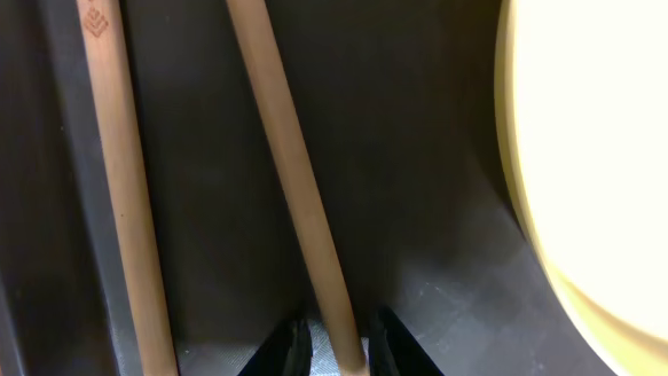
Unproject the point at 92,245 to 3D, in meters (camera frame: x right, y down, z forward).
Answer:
(-0.057, 0.014, 0.086)

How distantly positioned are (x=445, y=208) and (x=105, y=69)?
0.269 feet

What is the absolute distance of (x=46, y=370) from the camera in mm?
88

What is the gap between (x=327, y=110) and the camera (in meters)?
0.085

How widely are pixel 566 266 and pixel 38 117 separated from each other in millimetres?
126

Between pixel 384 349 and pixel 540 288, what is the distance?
0.171 feet

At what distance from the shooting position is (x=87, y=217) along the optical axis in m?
0.085

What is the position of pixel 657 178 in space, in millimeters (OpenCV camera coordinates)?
(78, -2, 89)

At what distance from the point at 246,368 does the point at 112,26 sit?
2.88 inches

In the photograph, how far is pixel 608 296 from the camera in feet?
0.301

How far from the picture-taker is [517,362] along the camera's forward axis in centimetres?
10.0

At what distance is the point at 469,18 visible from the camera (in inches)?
3.34

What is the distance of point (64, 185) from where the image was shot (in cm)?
8.3

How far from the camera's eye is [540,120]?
8.4cm

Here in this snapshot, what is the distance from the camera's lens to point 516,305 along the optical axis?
3.83 inches

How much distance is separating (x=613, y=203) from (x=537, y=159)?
2.3 centimetres

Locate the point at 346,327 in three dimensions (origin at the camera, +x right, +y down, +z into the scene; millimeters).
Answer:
(3, 33, 87)

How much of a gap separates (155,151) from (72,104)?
2.0 cm
